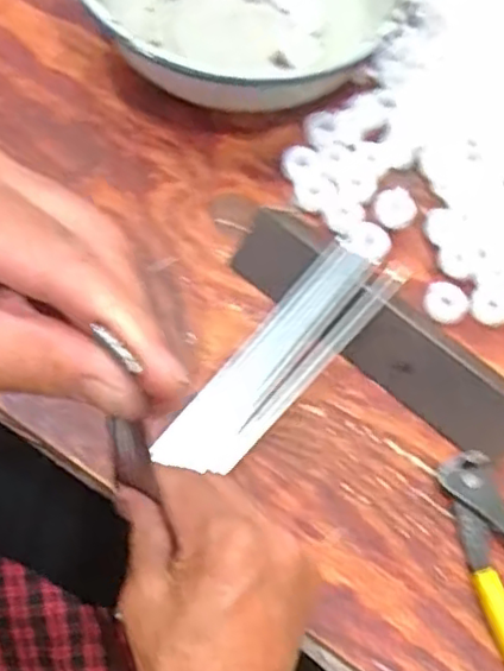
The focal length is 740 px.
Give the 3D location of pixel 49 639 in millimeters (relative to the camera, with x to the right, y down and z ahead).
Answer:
(-133, 199, 460)

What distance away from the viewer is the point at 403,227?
47.6 centimetres

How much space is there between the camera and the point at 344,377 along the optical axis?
42.6 centimetres

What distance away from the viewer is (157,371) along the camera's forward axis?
208mm

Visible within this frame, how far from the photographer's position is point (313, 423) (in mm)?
409

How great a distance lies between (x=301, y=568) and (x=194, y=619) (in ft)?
0.175

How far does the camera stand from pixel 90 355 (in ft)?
0.705

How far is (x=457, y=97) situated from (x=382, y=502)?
0.895 feet

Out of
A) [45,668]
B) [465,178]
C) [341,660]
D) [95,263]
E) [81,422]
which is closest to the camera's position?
[95,263]

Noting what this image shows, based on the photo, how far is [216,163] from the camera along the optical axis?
0.493 metres

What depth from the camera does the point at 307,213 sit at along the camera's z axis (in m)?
0.475

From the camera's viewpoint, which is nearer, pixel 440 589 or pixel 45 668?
pixel 440 589

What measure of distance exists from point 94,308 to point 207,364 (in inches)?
8.44

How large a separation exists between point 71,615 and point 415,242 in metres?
0.327

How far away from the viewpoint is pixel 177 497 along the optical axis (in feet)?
0.995

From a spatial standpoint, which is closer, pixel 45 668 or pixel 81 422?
pixel 81 422

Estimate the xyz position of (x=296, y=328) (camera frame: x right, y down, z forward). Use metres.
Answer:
(0.024, -0.002, 0.413)

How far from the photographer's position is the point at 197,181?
1.590 feet

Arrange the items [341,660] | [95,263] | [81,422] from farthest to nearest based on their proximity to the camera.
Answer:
[81,422]
[341,660]
[95,263]

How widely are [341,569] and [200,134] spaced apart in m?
0.288

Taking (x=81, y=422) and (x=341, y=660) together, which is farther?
(x=81, y=422)

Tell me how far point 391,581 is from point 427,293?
17.2cm

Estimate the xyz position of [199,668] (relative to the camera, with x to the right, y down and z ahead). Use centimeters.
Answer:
(-2.0, 12.7, 26.6)
